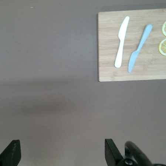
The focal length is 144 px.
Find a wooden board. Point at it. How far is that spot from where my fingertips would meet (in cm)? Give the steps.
Where the fingertips would meet: pixel (62, 141), depth ≈ 16.4 cm
Wooden board: pixel (143, 72), depth ≈ 51.6 cm
Forward = object depth - fingertip depth = 51.6 - 16.4 = 35.2 cm
Right of the fingertips ≈ 27.0 cm
Down from the fingertips ≈ -12.2 cm
Straight-line distance = √(forward² + right² + down²) = √(35.2² + 27.0² + (-12.2)²) = 46.0 cm
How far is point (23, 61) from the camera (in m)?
0.53
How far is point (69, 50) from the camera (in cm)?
51.7
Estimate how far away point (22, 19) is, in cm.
50.0
